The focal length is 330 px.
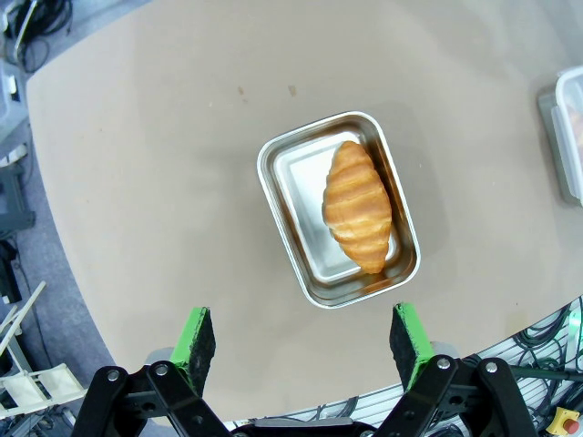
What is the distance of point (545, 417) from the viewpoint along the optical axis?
573 millimetres

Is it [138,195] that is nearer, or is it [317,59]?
[317,59]

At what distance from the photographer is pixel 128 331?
41.7 centimetres

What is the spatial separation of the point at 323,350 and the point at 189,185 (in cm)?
26.7

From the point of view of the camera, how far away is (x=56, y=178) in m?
0.382

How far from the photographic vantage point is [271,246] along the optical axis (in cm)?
38.3

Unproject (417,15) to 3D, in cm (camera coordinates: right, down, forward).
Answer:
(15.2, -25.0, 32.3)

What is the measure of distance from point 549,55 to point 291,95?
0.374 metres

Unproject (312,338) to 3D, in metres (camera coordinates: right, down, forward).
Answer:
(0.028, 0.147, 0.403)

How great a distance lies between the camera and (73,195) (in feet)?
1.263

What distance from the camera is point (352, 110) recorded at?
35.1cm

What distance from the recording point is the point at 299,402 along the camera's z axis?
425 mm

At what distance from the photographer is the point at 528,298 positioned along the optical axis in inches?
14.99

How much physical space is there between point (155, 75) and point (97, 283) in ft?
0.955

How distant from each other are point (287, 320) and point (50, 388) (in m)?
1.654

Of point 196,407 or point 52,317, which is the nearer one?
point 196,407

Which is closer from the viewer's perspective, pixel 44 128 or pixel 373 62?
pixel 373 62

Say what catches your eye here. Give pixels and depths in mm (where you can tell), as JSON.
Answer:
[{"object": "croissant", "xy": [357, 205]}, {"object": "open tin", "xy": [301, 182], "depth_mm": 252}]
